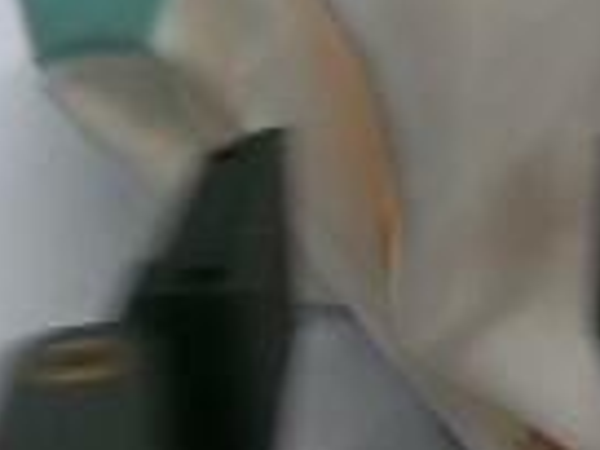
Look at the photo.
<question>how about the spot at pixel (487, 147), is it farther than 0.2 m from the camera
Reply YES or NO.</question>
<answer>NO</answer>
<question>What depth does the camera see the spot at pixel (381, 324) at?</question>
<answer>roughly 0.132 m</answer>
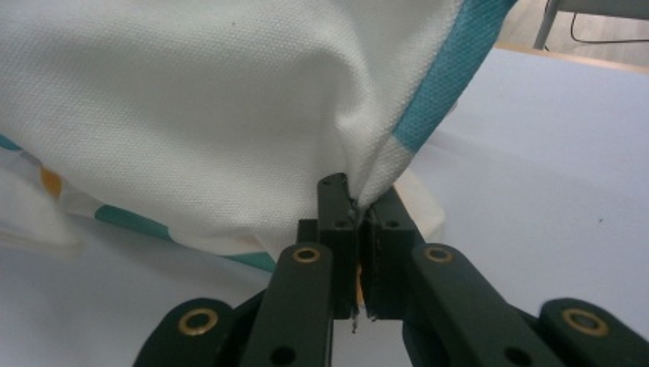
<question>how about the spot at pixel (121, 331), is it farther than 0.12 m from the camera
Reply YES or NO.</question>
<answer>YES</answer>
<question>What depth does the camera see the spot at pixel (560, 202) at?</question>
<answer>roughly 0.206 m</answer>
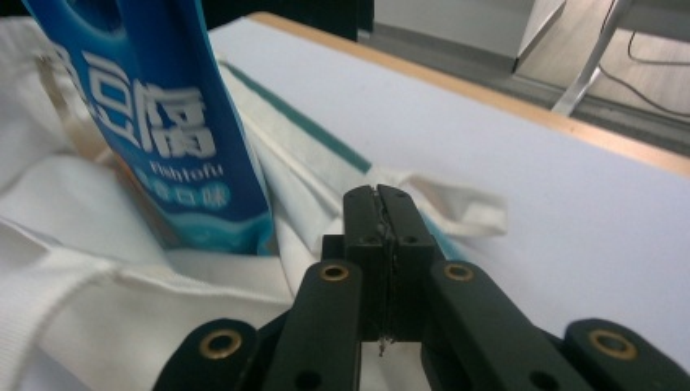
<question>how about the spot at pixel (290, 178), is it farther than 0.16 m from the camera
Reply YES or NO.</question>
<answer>YES</answer>
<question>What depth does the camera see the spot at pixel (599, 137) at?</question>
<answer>roughly 0.378 m</answer>
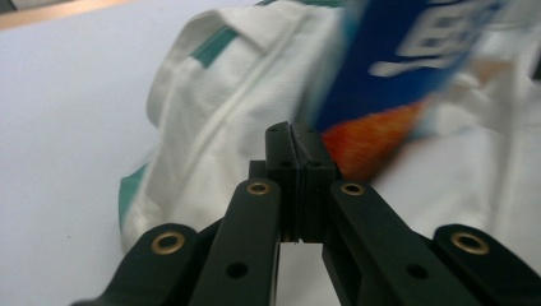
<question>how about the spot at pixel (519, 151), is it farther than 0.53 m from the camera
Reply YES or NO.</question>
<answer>NO</answer>
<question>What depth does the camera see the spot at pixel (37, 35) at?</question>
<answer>roughly 0.267 m</answer>
